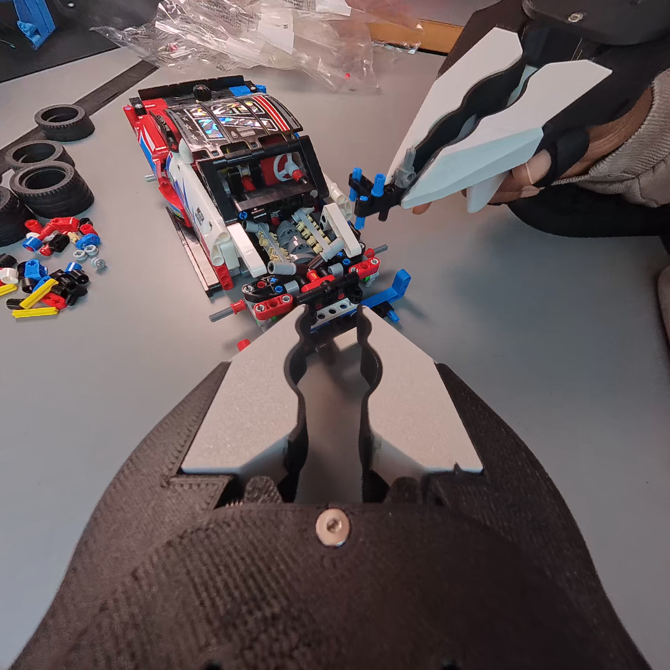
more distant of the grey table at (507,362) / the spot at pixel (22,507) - the grey table at (507,362)
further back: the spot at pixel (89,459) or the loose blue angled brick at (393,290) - the loose blue angled brick at (393,290)
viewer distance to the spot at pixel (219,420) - 7.4 centimetres
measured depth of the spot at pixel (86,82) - 33.3 centimetres
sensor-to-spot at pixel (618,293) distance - 22.3 centimetres
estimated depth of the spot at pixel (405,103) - 36.2 centimetres
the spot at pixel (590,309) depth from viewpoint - 21.3 centimetres
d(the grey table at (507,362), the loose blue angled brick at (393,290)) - 8.9 centimetres
